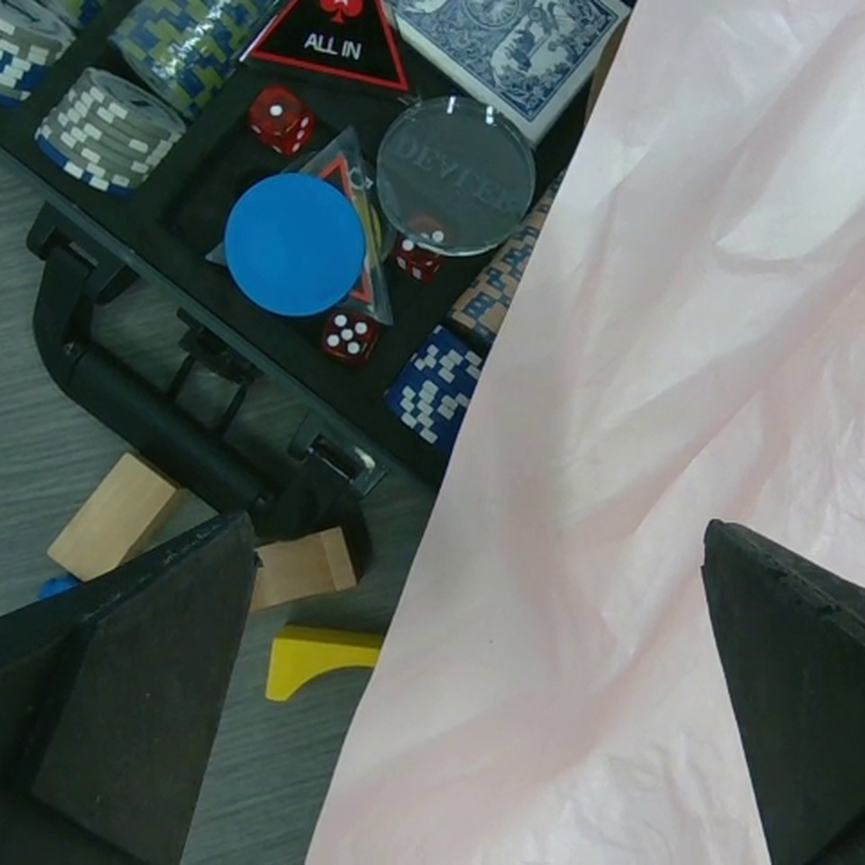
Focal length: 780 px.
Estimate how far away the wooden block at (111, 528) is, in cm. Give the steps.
Actual span ~ 5.0 cm
Endpoints: (74, 575), (157, 473)
Span in pixels = sqrt((157 - 74)**2 + (575 - 473)**2) = 132 px
Depth = focal length * actual span / span in pixels = 780 * 5.0 / 132 = 29.5 cm
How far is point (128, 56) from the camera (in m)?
0.270
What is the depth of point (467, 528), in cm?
21.7
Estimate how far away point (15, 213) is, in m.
0.324
